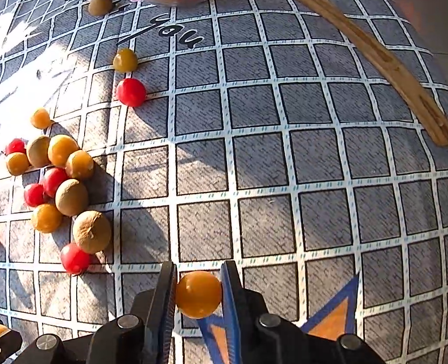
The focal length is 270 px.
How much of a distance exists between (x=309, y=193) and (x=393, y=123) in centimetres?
9.6

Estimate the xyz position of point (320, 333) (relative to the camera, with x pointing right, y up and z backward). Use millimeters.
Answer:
(64, -93, -143)

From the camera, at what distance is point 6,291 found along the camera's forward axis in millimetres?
163

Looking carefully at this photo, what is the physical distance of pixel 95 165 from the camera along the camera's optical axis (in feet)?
0.612

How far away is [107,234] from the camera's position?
0.159m

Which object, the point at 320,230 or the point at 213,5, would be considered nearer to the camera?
the point at 320,230

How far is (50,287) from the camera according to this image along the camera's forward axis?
16.3cm

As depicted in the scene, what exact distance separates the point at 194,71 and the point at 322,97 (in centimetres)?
10.3

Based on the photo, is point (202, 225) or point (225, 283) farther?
point (202, 225)

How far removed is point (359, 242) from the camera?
0.158m

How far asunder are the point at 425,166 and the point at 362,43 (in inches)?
4.65

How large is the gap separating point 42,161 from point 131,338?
7.04 inches

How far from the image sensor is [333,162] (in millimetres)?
175

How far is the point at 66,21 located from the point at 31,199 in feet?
0.764

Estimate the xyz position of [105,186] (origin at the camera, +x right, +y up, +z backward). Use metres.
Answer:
(-0.085, -0.003, -0.181)

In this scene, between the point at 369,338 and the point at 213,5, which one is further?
the point at 213,5

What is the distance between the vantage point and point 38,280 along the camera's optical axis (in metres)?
0.165

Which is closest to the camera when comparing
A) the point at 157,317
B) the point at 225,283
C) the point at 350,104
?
the point at 157,317

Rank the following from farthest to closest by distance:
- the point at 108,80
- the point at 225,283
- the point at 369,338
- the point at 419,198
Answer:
the point at 108,80 > the point at 419,198 > the point at 369,338 > the point at 225,283

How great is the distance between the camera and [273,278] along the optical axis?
15.6 cm

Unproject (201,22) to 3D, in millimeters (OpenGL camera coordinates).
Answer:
(-18, 150, -221)

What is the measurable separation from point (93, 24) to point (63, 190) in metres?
0.209

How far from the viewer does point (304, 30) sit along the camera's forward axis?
0.687ft
